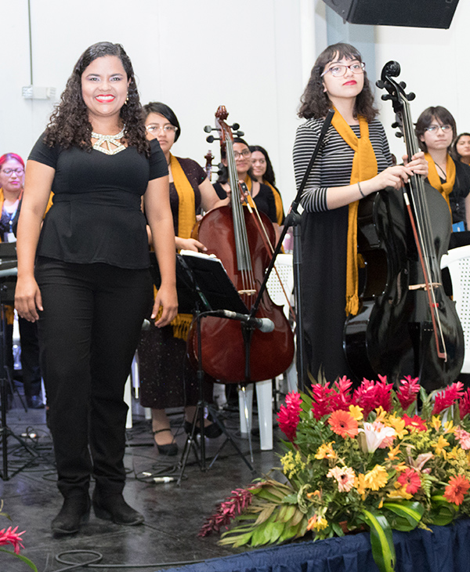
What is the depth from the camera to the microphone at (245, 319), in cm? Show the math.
Edge pixels: (211, 311), (273, 330)
Physical size across the view ≈ 21.5 cm
Size in pixels = √((273 − 211)² + (330 − 311)²) = 65 px
Focal length ≈ 710 px
Distance = focal length × physical size / size in pixels = 710 × 21.5 / 65 = 234.8 cm
